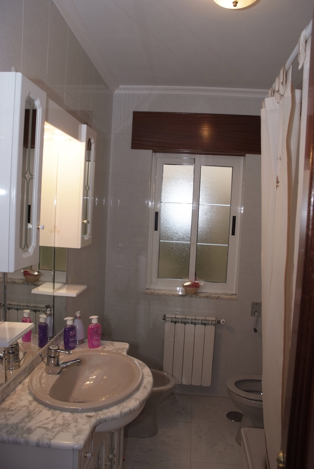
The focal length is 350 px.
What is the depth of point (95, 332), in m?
1.794
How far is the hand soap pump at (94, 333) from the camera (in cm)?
181.8
